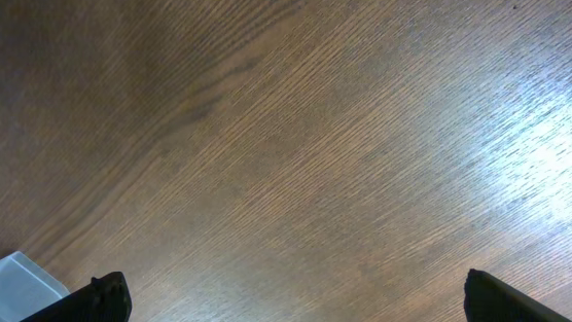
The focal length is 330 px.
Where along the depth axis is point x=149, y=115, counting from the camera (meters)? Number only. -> 0.247
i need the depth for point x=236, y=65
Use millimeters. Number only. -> 228
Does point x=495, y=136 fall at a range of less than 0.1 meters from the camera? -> No
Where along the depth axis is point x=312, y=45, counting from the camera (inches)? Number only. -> 8.6
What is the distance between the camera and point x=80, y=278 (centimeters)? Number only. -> 30.6
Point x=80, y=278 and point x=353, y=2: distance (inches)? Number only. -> 12.8
